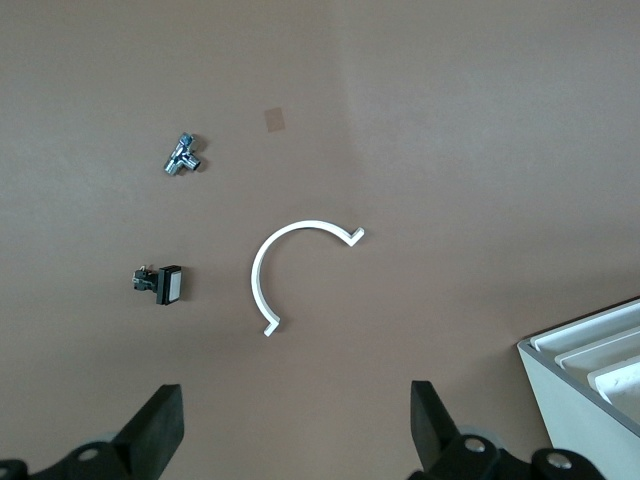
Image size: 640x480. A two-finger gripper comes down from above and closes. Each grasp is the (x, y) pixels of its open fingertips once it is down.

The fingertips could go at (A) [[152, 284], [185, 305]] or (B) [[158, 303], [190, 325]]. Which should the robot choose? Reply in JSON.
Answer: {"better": "A", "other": "slips"}

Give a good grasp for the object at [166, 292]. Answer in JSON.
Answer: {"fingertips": [[172, 310], [178, 257]]}

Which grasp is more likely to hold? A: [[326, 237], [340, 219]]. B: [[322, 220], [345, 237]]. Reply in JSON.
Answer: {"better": "A", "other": "too_narrow"}

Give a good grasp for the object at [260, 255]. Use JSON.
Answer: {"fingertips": [[262, 234], [278, 249]]}

